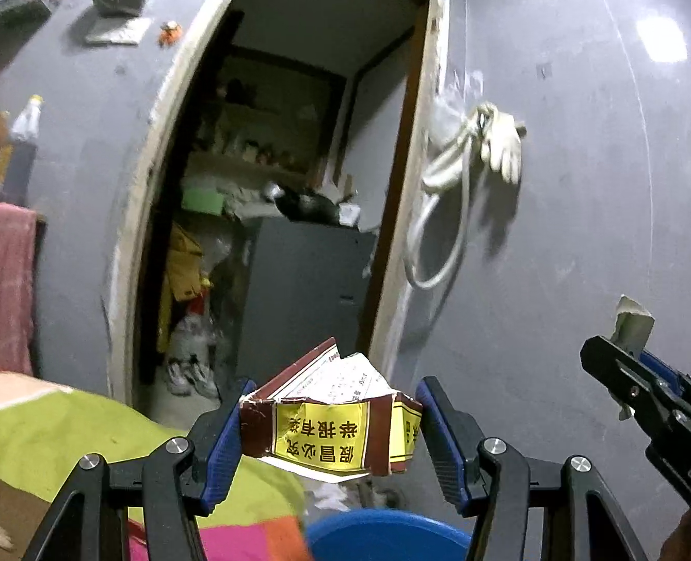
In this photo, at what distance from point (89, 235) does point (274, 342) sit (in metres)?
0.74

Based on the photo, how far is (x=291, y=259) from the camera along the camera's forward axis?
3.640ft

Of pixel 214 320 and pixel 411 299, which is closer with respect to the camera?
pixel 411 299

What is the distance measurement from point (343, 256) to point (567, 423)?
947 millimetres

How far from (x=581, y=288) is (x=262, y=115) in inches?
78.50

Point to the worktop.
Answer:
(47,449)

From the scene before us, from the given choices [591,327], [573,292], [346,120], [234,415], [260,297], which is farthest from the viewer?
[346,120]

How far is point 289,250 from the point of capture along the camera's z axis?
1.10 meters

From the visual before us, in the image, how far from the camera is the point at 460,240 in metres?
0.79

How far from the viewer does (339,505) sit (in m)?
0.81

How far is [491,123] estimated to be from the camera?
0.68 meters

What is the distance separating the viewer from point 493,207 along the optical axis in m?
0.76

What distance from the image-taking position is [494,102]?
2.520 ft

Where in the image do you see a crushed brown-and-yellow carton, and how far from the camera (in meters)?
[326, 433], 0.084 meters

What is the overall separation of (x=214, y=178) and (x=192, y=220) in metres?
0.31

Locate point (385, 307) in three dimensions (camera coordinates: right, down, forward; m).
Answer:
(0.114, 0.077, 0.902)

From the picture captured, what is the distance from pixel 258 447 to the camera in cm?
9.0

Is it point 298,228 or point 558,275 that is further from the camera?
point 298,228

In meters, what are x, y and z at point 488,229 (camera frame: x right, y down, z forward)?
(0.373, -0.137, 0.764)

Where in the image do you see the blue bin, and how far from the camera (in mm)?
[386, 547], 338 mm
